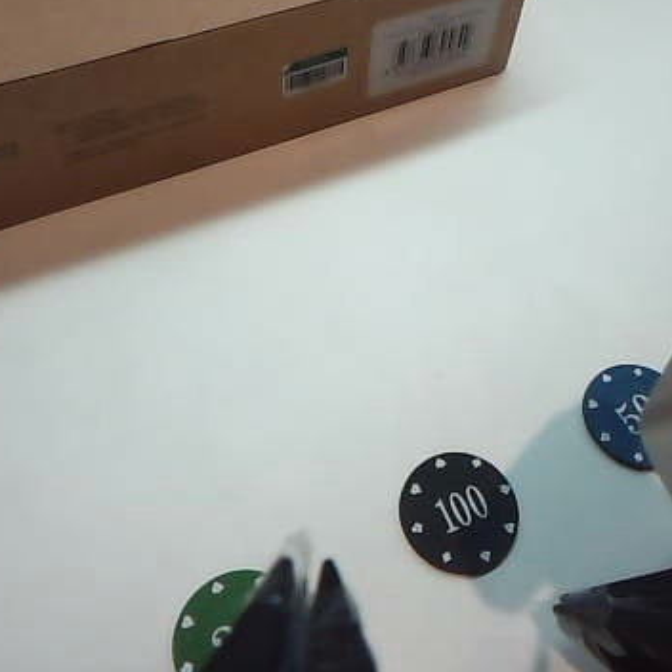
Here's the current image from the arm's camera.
Question: Is the gap between the fingertips and the blue chip at 619,411 smaller than 17 cm? Return a boolean.
Answer: false

Question: Left of the end effector or right of it, where's the rectangular box at 121,54? Use a full sentence.
Answer: To grasp the rectangular box at 121,54, the jaws have to slide left.

Question: does the gripper need to shift right to line up with the black chip at 459,514
Return a boolean.
Answer: true

Question: Question for the scene: gripper goes 7 cm ahead in its facing direction — is the black chip at 459,514 still beyond it? Return a boolean.
Answer: true

Question: What is the forward (approach-axis) distance from the jaw tips to the rectangular box at 121,54? [cm] Roughly is fine. Use a full sentence.
Answer: Looking down the gripper's axis, the fingertips are behind the rectangular box at 121,54 by 22 cm.

